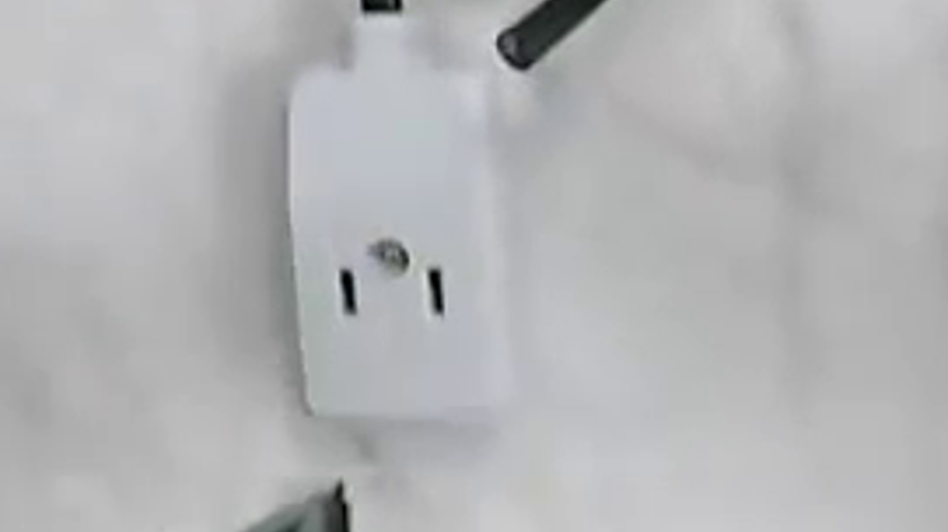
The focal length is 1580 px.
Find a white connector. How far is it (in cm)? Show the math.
Pixel: (393, 173)
Opposite edges: (380, 14), (409, 419)
Size in the image = √((409 − 380)² + (419 − 14)²) = 406 px
True size ≈ 5.7 cm
Distance = focal length × true size / size in the image = 1580 × 5.7 / 406 = 22.2 cm
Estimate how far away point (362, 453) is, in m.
0.24
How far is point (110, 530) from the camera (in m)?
0.25
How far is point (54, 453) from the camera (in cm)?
25.0
